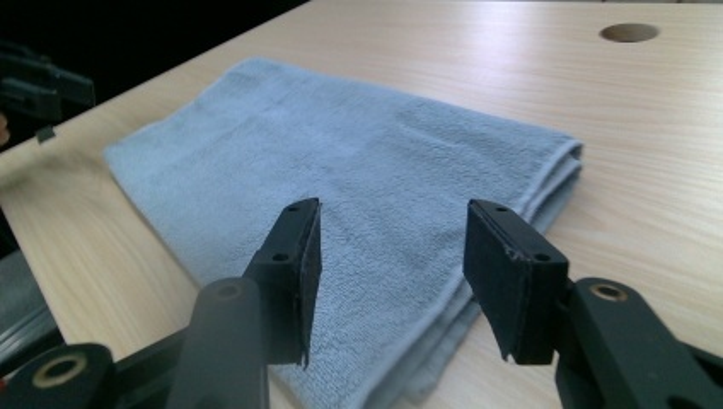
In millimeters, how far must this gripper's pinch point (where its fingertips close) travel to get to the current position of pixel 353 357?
100

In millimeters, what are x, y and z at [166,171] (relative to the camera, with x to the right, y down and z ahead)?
(-179, -30, 339)

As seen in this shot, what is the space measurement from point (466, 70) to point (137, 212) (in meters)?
0.339

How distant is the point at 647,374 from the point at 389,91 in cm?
31.7

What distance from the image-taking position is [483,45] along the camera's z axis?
42.0 centimetres

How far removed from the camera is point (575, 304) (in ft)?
0.210

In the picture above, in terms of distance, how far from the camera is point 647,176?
9.14 inches

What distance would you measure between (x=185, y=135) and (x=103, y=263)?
0.156 metres

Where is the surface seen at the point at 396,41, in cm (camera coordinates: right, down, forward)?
(4.6, -21.0, 47.8)

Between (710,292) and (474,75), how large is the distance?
0.870 ft

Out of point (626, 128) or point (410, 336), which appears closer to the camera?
point (410, 336)

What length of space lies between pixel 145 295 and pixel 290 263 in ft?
0.710

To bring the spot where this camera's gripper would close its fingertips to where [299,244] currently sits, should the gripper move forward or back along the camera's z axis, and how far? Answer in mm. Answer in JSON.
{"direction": "back", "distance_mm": 31}

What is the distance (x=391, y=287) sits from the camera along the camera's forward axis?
0.680ft

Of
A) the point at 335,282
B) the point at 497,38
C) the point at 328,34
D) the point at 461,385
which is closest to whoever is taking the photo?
the point at 461,385

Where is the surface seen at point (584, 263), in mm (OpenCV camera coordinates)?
(120, 32, 197)

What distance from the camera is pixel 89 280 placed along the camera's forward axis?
262 millimetres

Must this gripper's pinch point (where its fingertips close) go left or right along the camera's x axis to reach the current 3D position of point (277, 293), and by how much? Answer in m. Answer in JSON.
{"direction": "left", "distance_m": 0.025}

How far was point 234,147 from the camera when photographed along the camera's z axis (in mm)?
341

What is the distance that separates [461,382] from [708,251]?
0.479 ft

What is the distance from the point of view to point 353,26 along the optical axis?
557 millimetres

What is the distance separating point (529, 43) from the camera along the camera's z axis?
0.398 meters

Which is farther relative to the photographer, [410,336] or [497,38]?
[497,38]

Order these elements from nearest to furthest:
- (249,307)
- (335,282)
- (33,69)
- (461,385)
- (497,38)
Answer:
(249,307), (461,385), (335,282), (33,69), (497,38)

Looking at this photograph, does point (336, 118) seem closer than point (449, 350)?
No

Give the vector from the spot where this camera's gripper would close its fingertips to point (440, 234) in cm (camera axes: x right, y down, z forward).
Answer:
(3.9, 1.1, 10.8)

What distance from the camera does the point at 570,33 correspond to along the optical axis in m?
0.396
